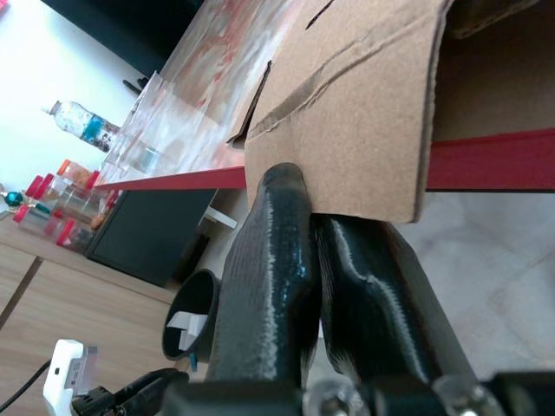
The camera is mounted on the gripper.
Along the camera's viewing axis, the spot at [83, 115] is 73 centimetres out.
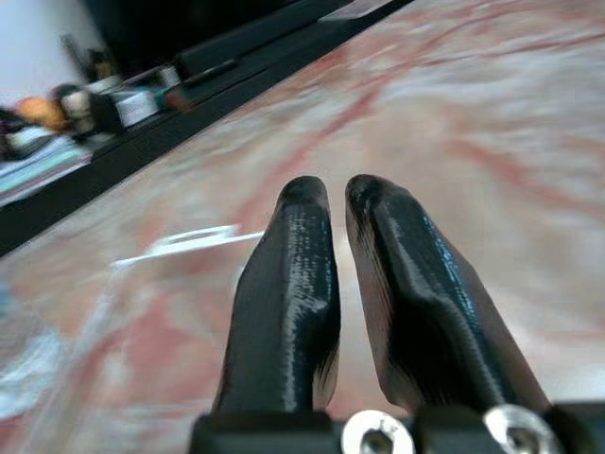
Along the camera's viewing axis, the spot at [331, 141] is 35 centimetres out.
